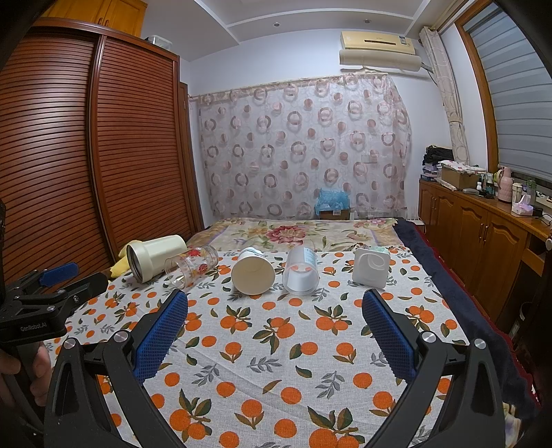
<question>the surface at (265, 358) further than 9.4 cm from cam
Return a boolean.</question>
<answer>true</answer>
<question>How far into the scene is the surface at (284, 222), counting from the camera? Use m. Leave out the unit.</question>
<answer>1.582</answer>
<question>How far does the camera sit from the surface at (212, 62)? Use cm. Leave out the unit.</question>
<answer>187.9</answer>
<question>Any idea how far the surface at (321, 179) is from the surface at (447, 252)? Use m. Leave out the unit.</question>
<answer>1.429</answer>
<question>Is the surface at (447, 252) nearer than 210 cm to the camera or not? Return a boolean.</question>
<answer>true</answer>
